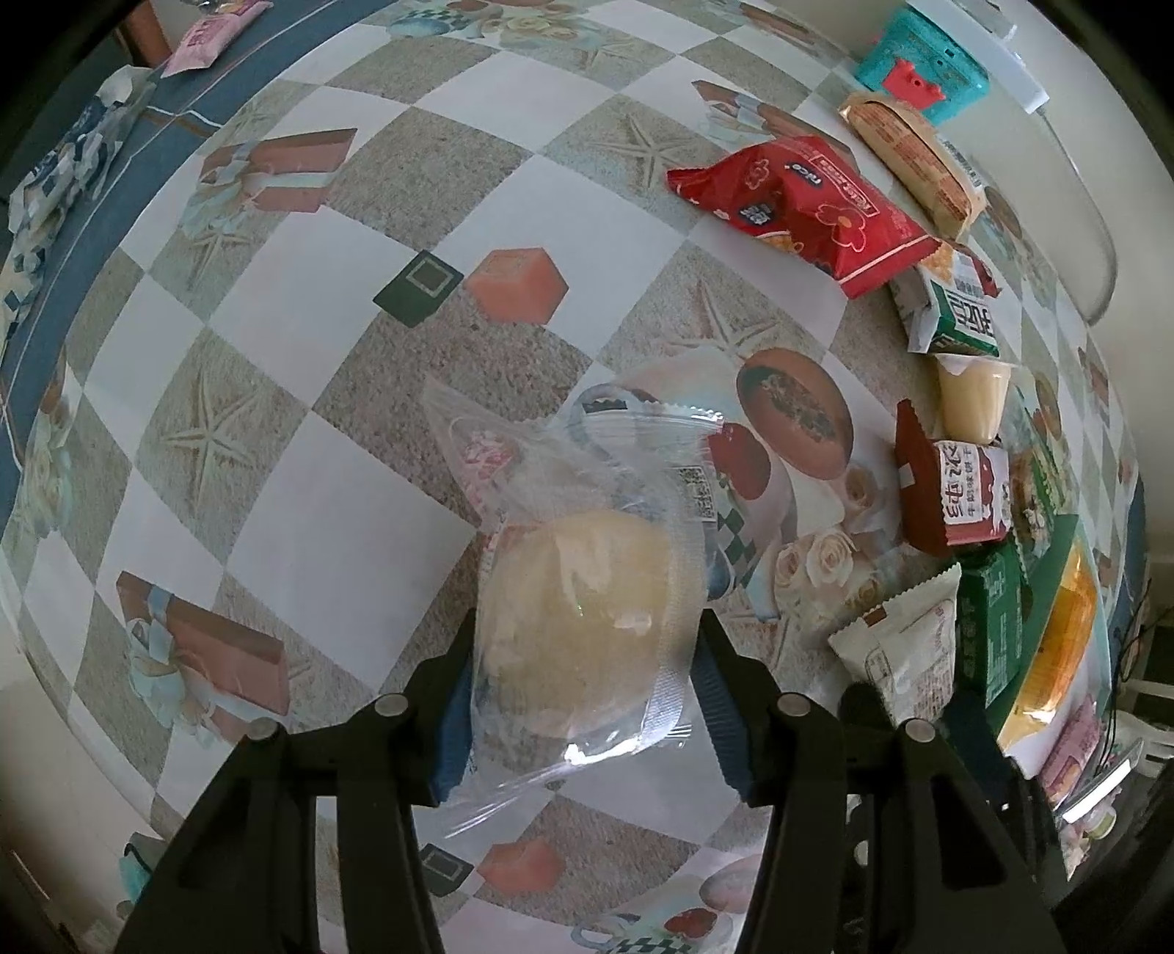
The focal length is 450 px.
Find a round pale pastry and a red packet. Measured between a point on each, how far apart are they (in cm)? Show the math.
Round pale pastry: at (580, 597), depth ≈ 9.7 cm
Red packet: at (792, 194), depth ≈ 10.1 cm
Gap in the image plane ≈ 13.0 cm
Depth gap = 10.1 − 9.7 = 0.4 cm
Total distance = √(gap in the image plane² + depth gap²) = √(13.0² + 0.4²) = 13.0 cm
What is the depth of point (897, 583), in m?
0.147
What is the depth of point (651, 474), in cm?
10.6
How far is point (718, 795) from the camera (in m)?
0.135
